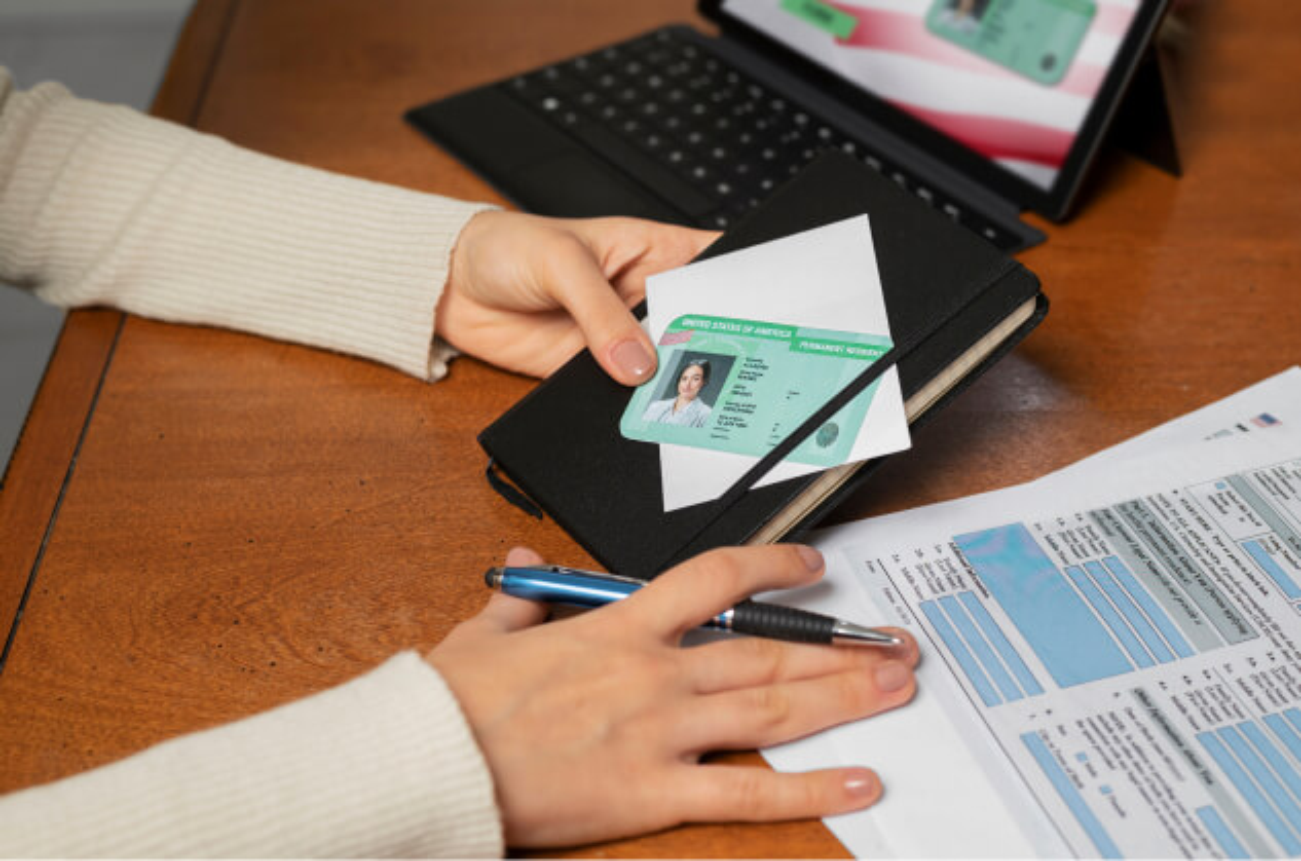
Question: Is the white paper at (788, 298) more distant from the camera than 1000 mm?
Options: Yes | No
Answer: No

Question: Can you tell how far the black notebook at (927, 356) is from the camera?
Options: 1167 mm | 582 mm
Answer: 582 mm

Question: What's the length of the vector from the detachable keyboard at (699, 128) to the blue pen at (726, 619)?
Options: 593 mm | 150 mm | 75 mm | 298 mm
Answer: 298 mm

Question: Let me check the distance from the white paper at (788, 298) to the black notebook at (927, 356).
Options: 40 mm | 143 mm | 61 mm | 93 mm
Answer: 61 mm

